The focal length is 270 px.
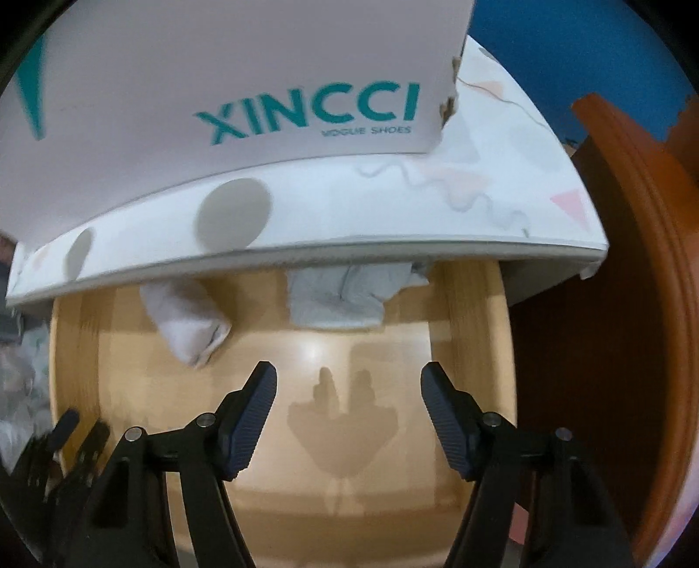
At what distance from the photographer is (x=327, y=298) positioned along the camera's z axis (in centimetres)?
19.5

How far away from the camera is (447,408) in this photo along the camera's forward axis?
0.264ft

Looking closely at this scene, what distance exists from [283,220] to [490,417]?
0.099m

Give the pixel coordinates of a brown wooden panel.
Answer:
[612, 306]

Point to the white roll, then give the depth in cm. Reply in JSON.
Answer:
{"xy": [188, 323], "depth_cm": 17.5}

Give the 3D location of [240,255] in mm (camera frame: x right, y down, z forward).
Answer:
(-39, -15, 92)

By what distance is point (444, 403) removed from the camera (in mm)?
83

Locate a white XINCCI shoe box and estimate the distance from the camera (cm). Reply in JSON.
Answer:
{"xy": [262, 88], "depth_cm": 6.0}

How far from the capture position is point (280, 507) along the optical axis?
18.4 cm

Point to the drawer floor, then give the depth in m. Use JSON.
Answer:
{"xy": [315, 350], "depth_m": 0.219}

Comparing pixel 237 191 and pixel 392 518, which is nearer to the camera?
pixel 237 191

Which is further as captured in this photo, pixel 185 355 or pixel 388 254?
pixel 185 355

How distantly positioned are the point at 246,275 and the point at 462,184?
198 mm

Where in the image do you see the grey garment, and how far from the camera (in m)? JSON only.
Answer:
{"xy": [337, 302], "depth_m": 0.194}

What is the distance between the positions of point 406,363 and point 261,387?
149mm

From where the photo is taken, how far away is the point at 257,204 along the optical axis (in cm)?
9.6

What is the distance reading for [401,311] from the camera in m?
0.225

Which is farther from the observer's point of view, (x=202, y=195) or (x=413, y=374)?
(x=413, y=374)

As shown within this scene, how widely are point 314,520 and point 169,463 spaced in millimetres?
200

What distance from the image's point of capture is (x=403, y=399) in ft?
0.683

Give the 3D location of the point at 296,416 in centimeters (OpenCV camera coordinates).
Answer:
(-4.2, 9.9, 20.7)

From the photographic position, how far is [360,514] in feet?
0.595
